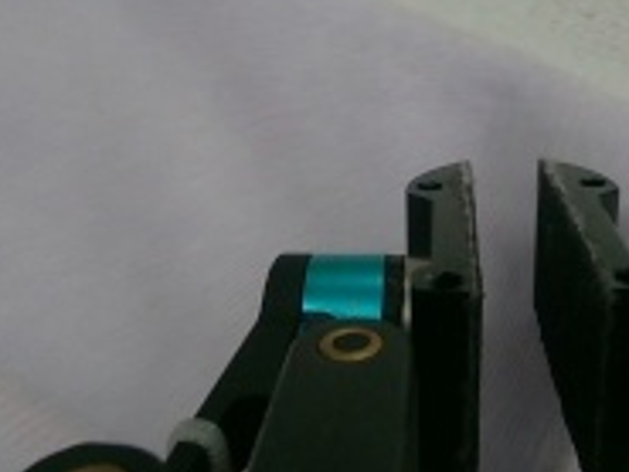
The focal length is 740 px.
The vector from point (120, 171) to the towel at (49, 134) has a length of 2.2 centimeters.
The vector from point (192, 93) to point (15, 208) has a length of 4.2 centimeters.
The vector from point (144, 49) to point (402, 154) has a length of 7.6 centimeters.
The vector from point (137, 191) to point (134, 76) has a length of 3.2 centimeters.
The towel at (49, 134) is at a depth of 16.9 centimeters.
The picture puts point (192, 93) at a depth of 16.4 centimeters.
